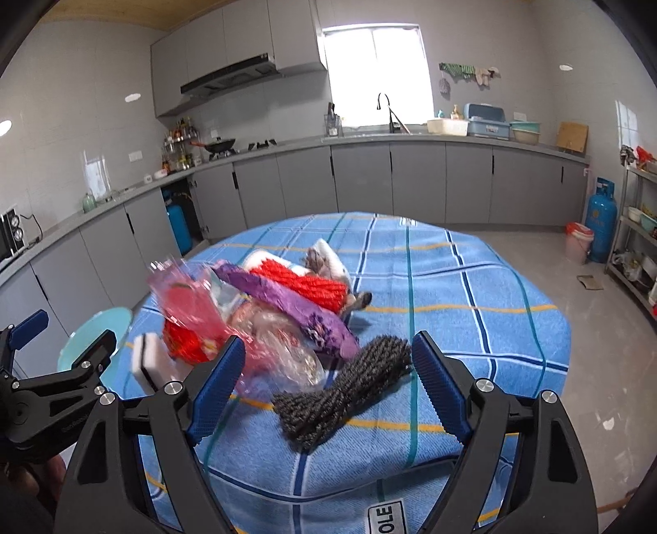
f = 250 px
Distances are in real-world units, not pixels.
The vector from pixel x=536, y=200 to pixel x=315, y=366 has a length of 2.5 meters.
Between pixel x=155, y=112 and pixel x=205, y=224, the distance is 1.5 meters.
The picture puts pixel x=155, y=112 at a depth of 1.9 meters.
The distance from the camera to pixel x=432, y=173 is 1.7 meters.
